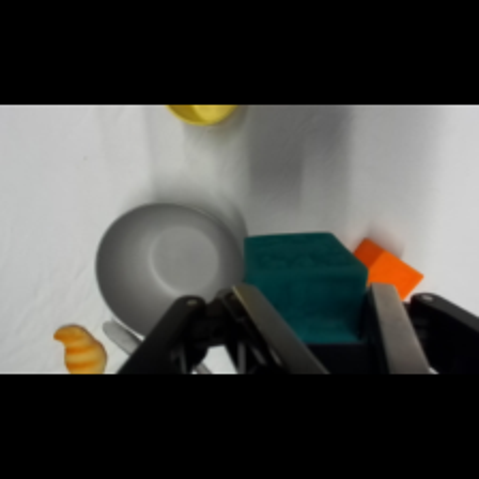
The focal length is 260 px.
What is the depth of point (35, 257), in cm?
36.3
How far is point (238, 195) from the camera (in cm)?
32.5
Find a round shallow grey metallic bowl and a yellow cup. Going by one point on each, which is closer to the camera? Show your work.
Round shallow grey metallic bowl: at (152, 257), depth: about 34.9 cm
Yellow cup: at (202, 116), depth: about 30.2 cm
Compare the depths: 30.2 < 34.9
Answer: yellow cup
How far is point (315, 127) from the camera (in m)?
0.30
